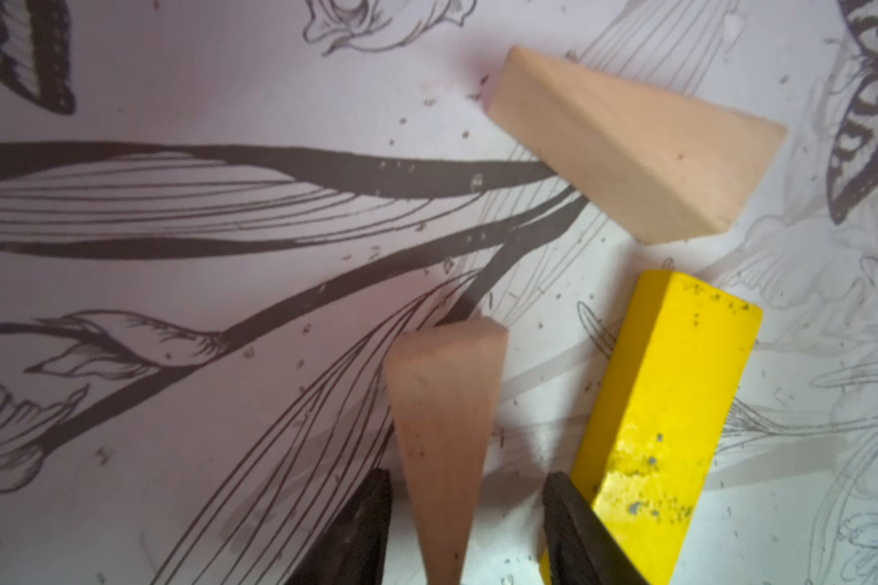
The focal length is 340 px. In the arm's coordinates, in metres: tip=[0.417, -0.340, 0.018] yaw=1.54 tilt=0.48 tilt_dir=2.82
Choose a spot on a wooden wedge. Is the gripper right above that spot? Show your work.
Wooden wedge: at (667, 159)
Where the gripper would land: (468, 483)
Gap right in the picture ≈ 0.039 m
Gap up in the picture ≈ 0.078 m
Picture right, in the arm's axes = (cos(yaw), sin(yaw)) = (cos(1.54), sin(1.54)) = (0.031, 1.000)
Picture up, in the arm's axes = (-sin(yaw), cos(yaw)) = (-1.000, 0.031)
Move = gap right × picture right + gap up × picture up = 0.039 × (0.031, 1.000) + 0.078 × (-1.000, 0.031) = (-0.077, 0.041) m
New position = tip + move = (0.417, -0.340) + (-0.077, 0.041) = (0.340, -0.299) m
Distance to move = √((-0.077)² + 0.041²) = 0.087 m
Lined up (within 0.02 m)? 0.087 ≥ 0.02, so no
